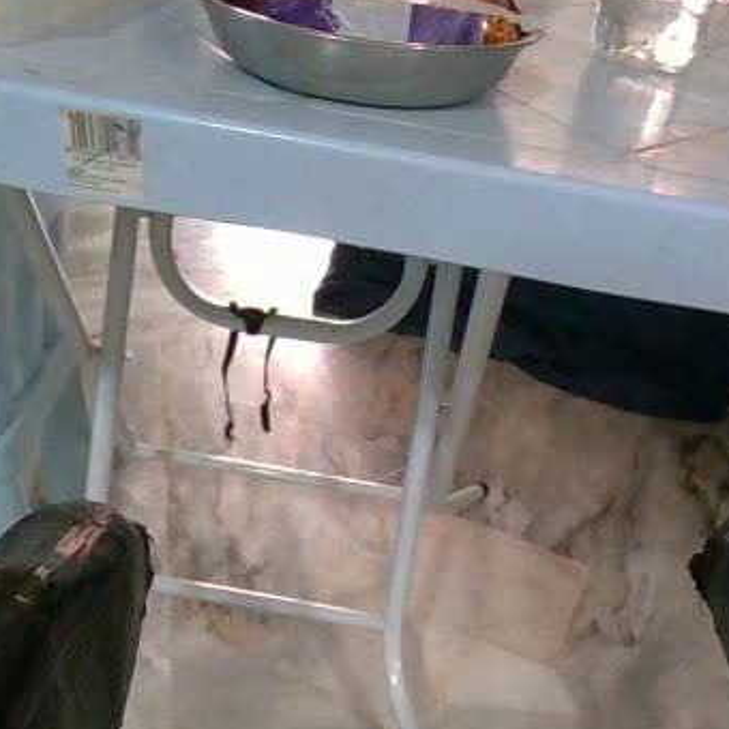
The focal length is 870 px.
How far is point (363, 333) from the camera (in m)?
0.861
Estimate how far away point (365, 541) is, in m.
1.230
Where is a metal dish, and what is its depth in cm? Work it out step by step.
Location: (296, 58)
Opposite edges: (219, 42), (508, 65)
Size in pixels = sqrt((508 - 219)^2 + (65 - 42)^2) = 290 px
True size ≈ 12.6 cm
Distance = focal length * true size / size in pixels = 870 * 12.6 / 290 = 37.8 cm
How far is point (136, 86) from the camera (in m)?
0.347
